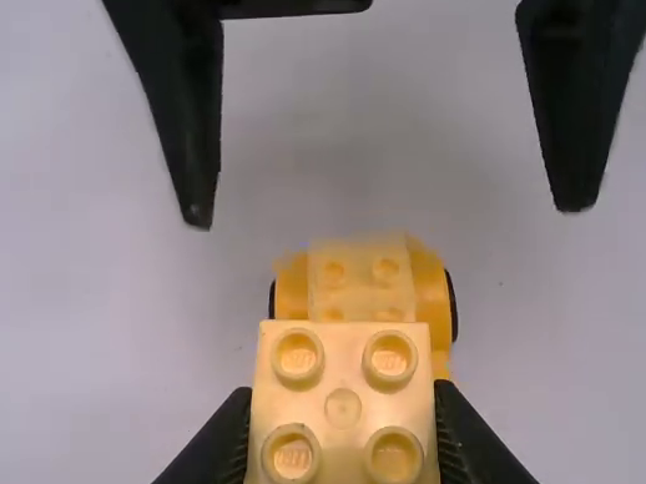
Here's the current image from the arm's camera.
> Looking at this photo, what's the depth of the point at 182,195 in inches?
Estimated at 4.7 in.
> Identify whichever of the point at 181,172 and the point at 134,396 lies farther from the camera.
Probably the point at 134,396.
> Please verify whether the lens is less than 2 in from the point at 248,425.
Nope.
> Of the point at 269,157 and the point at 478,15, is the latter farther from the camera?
Yep.
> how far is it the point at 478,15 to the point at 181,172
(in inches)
I get 9.4 in.
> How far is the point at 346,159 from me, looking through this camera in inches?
Roughly 9.0 in.
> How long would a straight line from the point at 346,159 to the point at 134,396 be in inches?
Close to 5.2 in.
